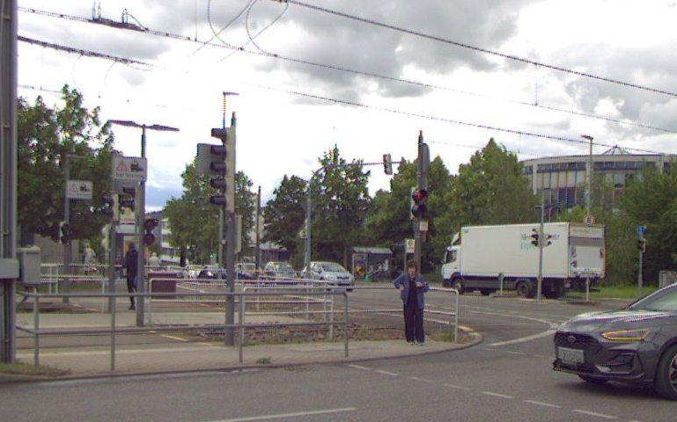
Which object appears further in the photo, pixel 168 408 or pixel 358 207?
pixel 358 207

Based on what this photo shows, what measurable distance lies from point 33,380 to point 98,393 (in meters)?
1.38

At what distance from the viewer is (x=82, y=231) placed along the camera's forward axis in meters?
33.9

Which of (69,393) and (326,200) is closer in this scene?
(69,393)

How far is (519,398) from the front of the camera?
31.0 feet

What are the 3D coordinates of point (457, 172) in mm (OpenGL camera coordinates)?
(10204, 3115, -76694)

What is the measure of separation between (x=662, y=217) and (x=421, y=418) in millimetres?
61649

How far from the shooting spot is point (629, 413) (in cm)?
872

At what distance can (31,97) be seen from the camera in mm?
31342

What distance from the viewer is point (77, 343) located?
45.3 ft

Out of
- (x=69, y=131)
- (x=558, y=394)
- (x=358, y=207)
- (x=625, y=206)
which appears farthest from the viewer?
(x=358, y=207)

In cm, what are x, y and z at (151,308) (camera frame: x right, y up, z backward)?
(-468, -233, -2126)

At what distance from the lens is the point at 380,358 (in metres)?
12.9

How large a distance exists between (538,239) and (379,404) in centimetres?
3544

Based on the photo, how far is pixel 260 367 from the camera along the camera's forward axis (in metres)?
11.4

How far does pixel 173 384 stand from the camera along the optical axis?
31.6ft

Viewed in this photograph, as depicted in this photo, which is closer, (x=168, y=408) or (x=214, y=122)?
(x=168, y=408)

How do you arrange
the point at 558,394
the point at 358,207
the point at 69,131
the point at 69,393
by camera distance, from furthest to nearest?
the point at 358,207
the point at 69,131
the point at 558,394
the point at 69,393

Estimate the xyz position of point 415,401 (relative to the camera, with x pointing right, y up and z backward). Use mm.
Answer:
(802, -1921, -9060)

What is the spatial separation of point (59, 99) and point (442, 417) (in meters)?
27.2

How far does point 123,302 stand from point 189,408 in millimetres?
15668

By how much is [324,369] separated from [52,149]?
21753mm

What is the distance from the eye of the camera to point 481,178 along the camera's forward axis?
7532cm
